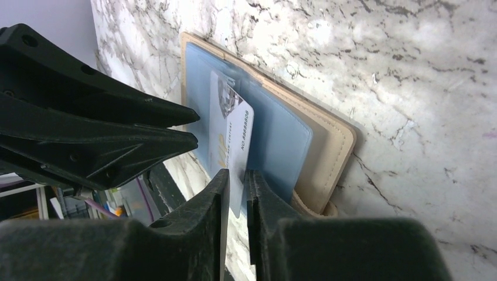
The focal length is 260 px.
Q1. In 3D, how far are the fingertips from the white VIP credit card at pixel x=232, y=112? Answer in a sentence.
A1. Measured from the fingertips, the white VIP credit card at pixel x=232, y=112 is 3.6 centimeters away.

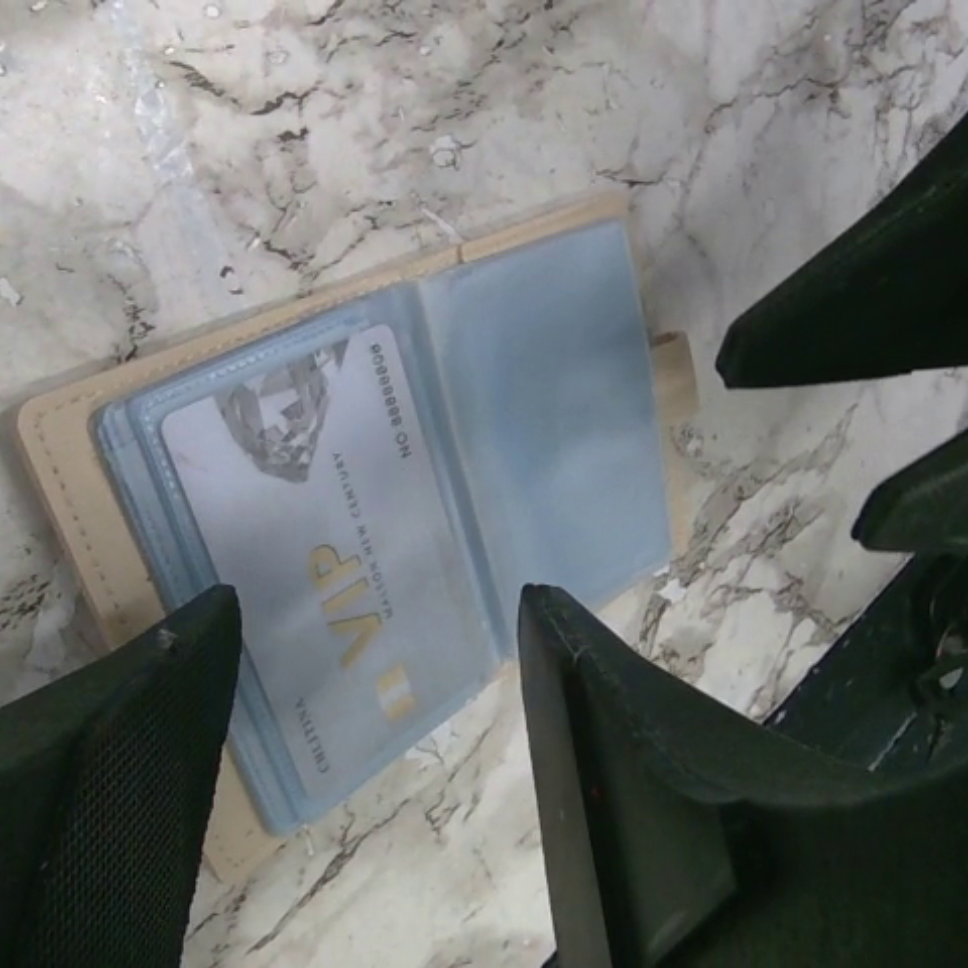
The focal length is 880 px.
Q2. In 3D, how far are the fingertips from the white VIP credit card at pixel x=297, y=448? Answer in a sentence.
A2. Measured from the fingertips, the white VIP credit card at pixel x=297, y=448 is 3.8 centimeters away.

